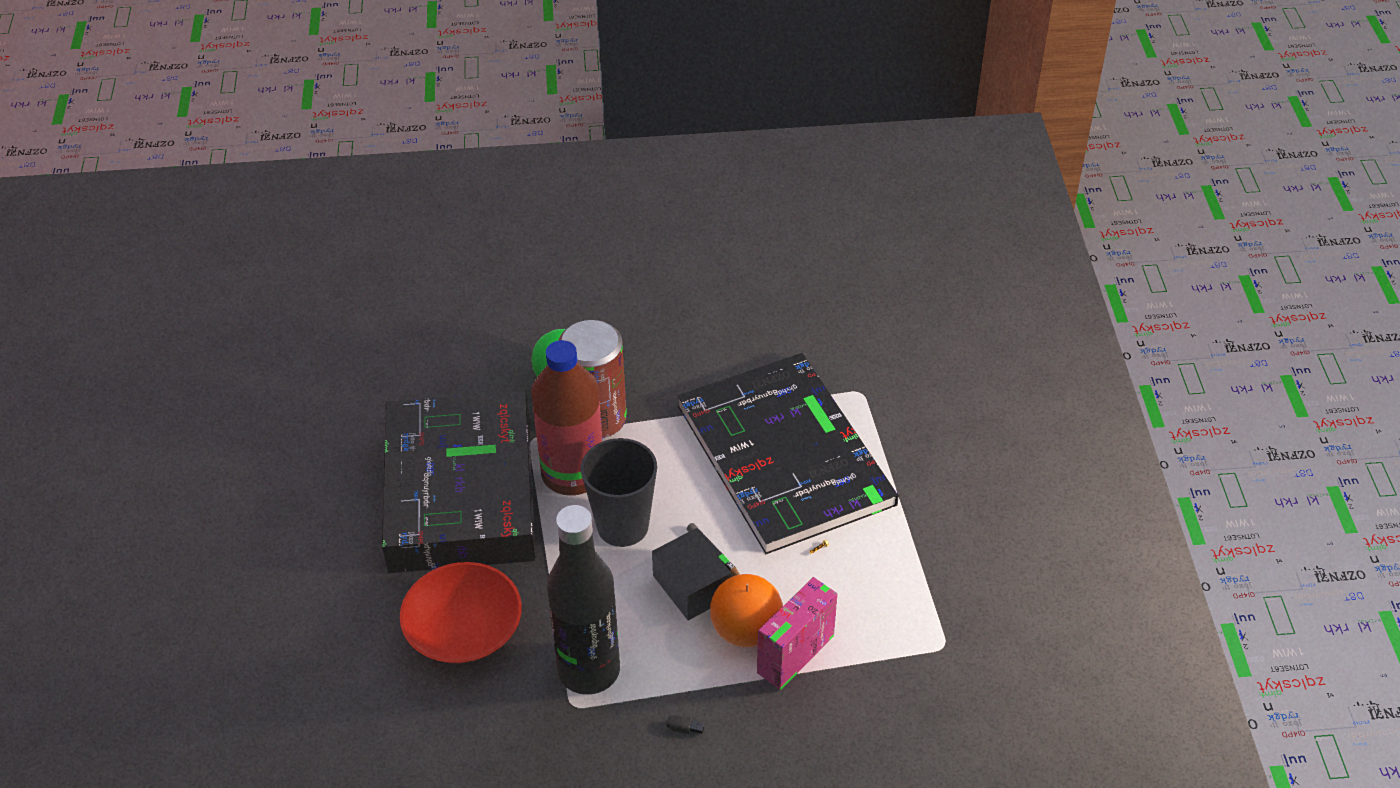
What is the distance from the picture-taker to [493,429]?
5.987 ft

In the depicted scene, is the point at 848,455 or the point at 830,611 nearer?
the point at 830,611

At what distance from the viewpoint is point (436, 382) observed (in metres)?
1.93

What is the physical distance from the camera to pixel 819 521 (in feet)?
5.82

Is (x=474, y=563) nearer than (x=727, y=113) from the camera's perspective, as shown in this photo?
Yes

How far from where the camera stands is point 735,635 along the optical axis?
1.66 metres

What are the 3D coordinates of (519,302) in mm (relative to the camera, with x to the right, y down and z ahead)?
(-206, -105, 2012)

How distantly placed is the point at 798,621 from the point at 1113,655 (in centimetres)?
31.3

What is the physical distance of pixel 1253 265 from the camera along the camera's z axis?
130.45 inches

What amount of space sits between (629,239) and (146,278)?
1.844 feet

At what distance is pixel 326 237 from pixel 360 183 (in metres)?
0.10

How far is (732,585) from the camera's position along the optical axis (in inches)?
65.70

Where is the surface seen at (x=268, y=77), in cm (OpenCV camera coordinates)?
(-91.1, -66.8, 371.8)

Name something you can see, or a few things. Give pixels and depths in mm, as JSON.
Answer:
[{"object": "box", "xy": [796, 633], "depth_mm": 1619}, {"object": "plug", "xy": [684, 724], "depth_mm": 1628}]

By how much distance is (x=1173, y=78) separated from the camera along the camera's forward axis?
3.69m

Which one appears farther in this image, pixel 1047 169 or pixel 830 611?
pixel 1047 169

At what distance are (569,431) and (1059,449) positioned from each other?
1.711 ft

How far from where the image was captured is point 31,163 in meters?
3.54
